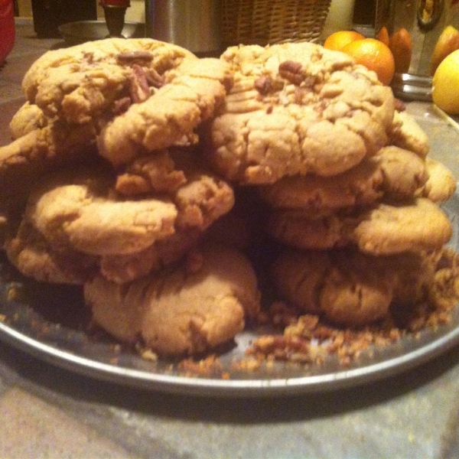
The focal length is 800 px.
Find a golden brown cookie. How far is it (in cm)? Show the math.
Location: (297, 114)
Endpoints: (209, 128), (393, 99)
Size in the image = sqrt((393 - 209)**2 + (128 - 99)**2) = 186 px
Real size ~ 8.4 cm
Distance from the camera = focal length * real size / size in the image = 800 * 8.4 / 186 = 36.1 cm
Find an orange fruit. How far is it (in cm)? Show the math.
Location: (373, 57)
Endpoints: (351, 41), (394, 73)
Size in the image = sqrt((394 - 351)**2 + (73 - 41)**2) = 54 px
Real size ~ 5.1 cm
Distance from the camera = focal length * real size / size in the image = 800 * 5.1 / 54 = 75.6 cm
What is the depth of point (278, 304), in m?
0.368
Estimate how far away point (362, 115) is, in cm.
36.4
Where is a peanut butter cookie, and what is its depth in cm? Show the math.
Location: (367, 227)
Endpoints: (268, 230), (451, 227)
Size in the image = sqrt((451 - 268)**2 + (230 - 227)**2) = 183 px
Real size ~ 8.3 cm
Distance from the camera = focal length * real size / size in the image = 800 * 8.3 / 183 = 36.3 cm
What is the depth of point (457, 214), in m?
0.454
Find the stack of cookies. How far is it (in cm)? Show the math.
Location: (334, 180)
Endpoints: (261, 47), (403, 304)
Size in the image = sqrt((403 - 261)**2 + (304 - 47)**2) = 294 px
Real size ~ 13.4 cm
Distance from the camera = focal length * real size / size in the image = 800 * 13.4 / 294 = 36.5 cm
